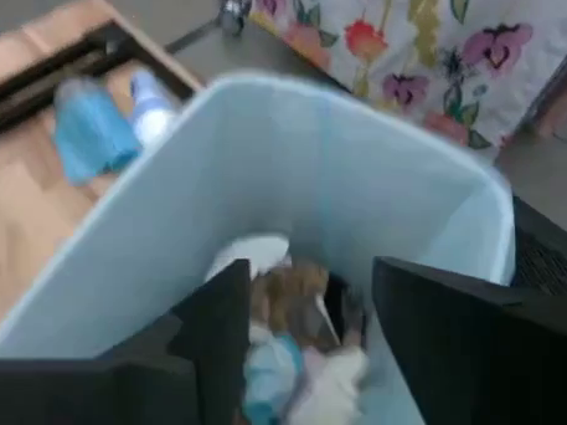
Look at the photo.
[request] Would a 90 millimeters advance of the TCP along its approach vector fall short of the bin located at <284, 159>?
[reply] Yes
